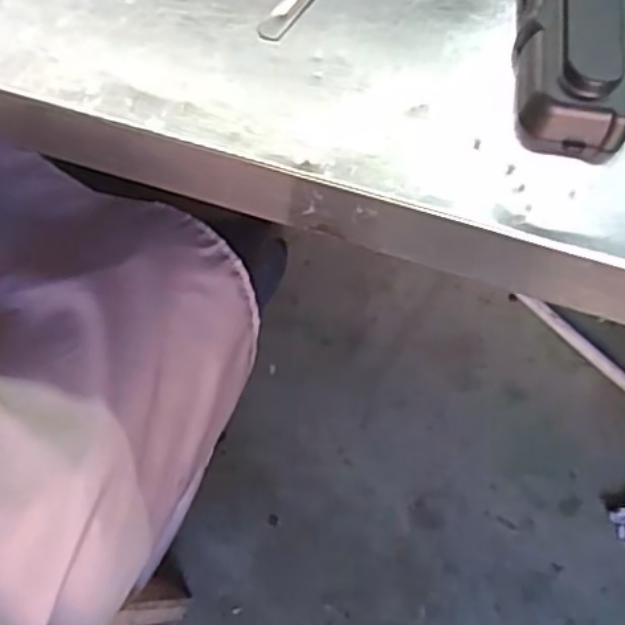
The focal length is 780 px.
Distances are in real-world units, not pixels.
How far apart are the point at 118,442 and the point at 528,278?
0.236 m

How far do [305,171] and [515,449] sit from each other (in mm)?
806

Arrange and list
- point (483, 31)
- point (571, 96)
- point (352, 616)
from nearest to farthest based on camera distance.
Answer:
point (571, 96) → point (483, 31) → point (352, 616)

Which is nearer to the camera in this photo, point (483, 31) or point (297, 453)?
point (483, 31)

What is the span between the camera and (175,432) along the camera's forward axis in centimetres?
47.1

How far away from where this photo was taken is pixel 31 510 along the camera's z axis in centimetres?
39.0

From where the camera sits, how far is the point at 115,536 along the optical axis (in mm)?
425

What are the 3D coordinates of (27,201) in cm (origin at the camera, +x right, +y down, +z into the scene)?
(-21.4, -8.3, 57.5)

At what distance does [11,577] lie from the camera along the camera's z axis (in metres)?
0.378

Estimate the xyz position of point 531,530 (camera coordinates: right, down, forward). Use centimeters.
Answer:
(28.6, 28.5, 103.0)

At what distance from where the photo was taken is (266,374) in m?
1.133

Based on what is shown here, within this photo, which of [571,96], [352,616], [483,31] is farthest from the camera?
[352,616]

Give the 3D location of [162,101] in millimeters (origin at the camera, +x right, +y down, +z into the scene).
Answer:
(-69, -97, 355)

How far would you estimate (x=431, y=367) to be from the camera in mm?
1118

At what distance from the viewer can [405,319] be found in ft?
3.768

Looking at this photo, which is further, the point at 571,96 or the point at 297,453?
the point at 297,453

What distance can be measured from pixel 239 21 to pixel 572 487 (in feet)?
2.794

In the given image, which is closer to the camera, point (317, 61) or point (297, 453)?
point (317, 61)

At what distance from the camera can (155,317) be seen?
46.9cm

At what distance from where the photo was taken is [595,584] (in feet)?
3.300

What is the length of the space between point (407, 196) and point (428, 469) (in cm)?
77.3

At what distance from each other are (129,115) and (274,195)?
0.075m

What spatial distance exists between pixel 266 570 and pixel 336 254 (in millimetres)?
455
